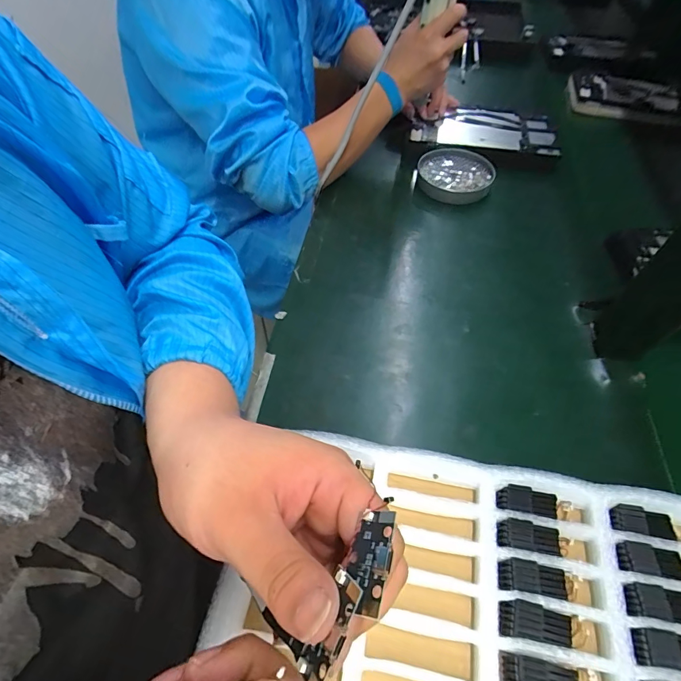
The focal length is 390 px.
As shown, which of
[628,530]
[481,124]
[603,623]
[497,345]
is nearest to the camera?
[603,623]

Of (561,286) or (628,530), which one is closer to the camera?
(628,530)

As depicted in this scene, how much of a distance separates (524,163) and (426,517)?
0.608m

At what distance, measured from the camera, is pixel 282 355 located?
0.421 meters

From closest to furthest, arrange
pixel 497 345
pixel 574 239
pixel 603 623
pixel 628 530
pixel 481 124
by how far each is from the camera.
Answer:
pixel 603 623 → pixel 628 530 → pixel 497 345 → pixel 574 239 → pixel 481 124

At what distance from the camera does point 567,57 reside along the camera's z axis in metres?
1.039

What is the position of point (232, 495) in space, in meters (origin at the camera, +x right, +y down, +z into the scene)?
(-0.045, 0.064, 0.163)

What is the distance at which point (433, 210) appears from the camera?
584 millimetres

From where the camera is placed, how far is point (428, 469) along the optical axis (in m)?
0.300

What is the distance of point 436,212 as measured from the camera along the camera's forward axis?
582mm

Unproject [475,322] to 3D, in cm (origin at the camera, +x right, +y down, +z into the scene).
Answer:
(15.6, -2.1, 45.2)

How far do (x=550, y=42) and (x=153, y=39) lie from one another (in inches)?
37.79

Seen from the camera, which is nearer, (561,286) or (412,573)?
(412,573)

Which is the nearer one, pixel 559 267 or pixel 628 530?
pixel 628 530

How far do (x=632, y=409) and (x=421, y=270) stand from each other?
27.2 cm

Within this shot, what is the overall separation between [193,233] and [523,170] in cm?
57.1

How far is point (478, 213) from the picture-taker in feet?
1.955

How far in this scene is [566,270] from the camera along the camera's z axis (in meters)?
0.501

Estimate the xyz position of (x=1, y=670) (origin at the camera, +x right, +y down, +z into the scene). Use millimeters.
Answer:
(-142, 138, 164)

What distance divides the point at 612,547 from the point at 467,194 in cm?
47.1

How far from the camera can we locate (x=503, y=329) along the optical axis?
1.481 ft

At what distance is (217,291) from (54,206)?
0.118m

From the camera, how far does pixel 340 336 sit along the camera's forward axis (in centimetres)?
44.1
